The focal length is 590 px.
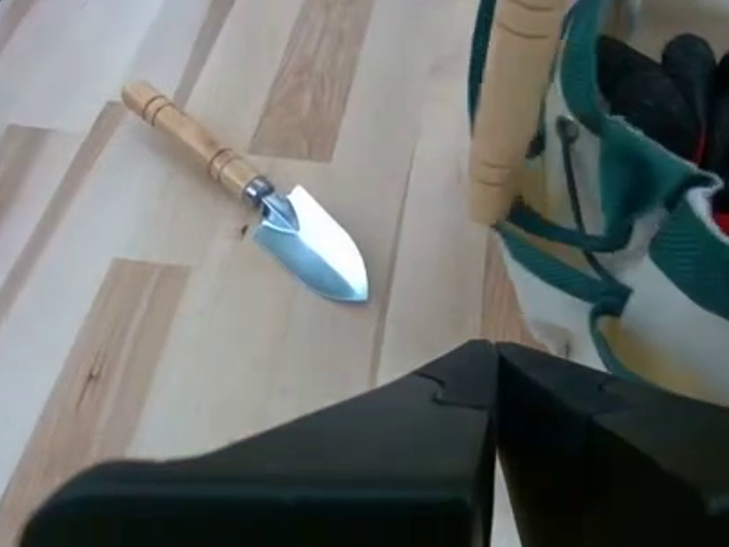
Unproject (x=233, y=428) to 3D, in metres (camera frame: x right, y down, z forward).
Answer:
(-0.053, 0.064, 0.251)

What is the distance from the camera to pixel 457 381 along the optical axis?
72mm

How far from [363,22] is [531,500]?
0.365 m

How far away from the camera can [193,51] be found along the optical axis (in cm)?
37.2

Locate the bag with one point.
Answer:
(710, 302)

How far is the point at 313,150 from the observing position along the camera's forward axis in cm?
32.8

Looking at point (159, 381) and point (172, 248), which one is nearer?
point (159, 381)

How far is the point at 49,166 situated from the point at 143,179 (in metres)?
0.050

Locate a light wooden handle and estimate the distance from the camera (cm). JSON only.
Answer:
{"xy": [513, 74], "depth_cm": 15.1}

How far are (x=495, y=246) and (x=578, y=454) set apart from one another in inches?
9.42

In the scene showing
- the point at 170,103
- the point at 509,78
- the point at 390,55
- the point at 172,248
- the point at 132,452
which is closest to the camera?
the point at 509,78

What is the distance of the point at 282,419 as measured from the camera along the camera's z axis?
0.252m

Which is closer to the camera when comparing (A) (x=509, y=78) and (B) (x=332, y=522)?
(B) (x=332, y=522)

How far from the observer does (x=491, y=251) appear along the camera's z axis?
290 millimetres

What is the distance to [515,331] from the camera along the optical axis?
0.266 meters

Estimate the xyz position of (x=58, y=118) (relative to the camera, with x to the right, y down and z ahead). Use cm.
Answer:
(-16.6, -8.6, 34.5)

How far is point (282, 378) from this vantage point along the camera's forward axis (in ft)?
0.856

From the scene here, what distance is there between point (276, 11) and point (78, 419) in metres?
0.274

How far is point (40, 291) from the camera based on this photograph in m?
0.288
